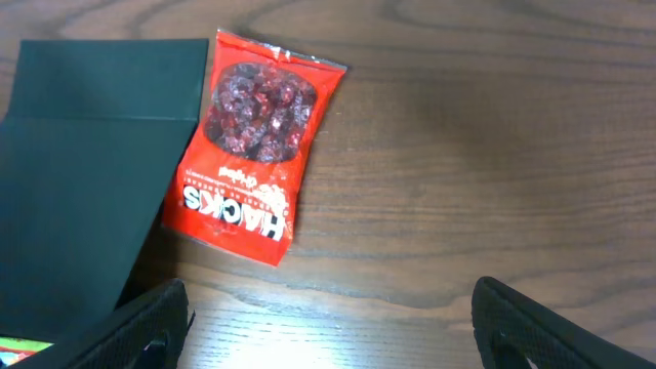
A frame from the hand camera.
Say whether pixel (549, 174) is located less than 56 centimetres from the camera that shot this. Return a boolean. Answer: True
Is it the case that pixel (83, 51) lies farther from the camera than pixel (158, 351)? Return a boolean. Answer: True
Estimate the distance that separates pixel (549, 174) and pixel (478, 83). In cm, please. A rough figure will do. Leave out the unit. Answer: 9
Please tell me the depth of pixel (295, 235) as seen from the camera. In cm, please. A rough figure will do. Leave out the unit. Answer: 27
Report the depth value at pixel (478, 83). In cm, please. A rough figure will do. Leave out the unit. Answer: 27
